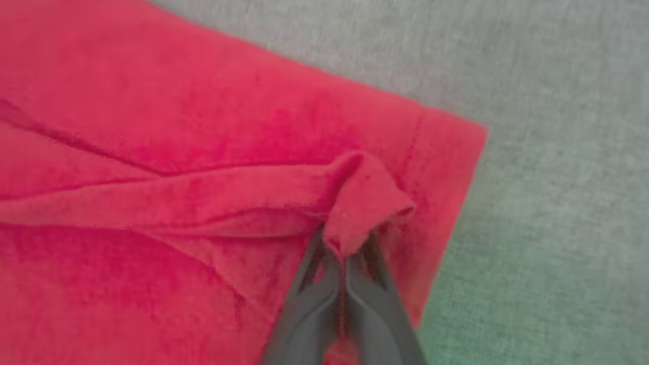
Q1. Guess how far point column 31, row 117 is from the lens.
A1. The camera is 13.1 centimetres from point column 31, row 117.

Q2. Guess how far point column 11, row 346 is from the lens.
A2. The camera is 12.8 centimetres from point column 11, row 346.

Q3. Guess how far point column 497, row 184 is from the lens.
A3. The camera is 12.2 centimetres from point column 497, row 184.

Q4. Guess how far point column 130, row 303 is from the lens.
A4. The camera is 12.4 centimetres from point column 130, row 303.

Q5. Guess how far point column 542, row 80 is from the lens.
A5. The camera is 12.7 centimetres from point column 542, row 80.

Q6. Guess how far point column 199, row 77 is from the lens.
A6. The camera is 12.4 centimetres from point column 199, row 77.

